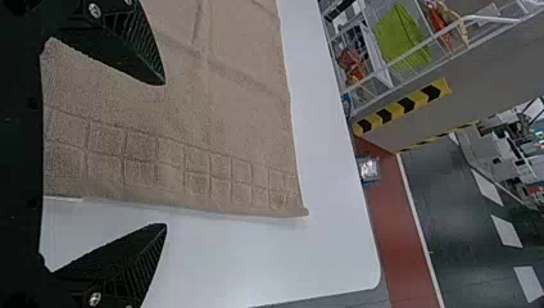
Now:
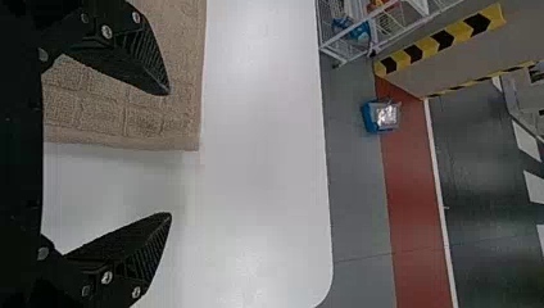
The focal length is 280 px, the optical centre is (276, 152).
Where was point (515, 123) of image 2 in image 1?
[475, 173]
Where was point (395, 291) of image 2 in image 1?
out of view
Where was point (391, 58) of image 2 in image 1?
[366, 120]
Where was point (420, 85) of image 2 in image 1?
[392, 142]
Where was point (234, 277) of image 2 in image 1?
[334, 263]
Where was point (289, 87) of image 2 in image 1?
[338, 147]
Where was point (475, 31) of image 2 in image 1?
[430, 98]
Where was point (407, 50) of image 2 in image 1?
[379, 113]
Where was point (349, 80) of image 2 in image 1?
hidden
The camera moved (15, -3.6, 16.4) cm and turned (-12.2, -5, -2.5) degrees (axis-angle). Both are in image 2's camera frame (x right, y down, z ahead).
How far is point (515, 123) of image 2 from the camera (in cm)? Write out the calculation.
Match in image 1: (475, 173)
Lens distortion: small
Without the rotation = (475, 173) rotated by (12.2, 5, 2.5) degrees = (515, 122)
Shift in y = 122 − 123 = -1 px, too small to triangulate
Depth ≈ 519.0 cm
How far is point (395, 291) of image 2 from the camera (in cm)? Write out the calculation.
Match in image 1: out of view, so can't triangulate
Depth ≈ 176.8 cm
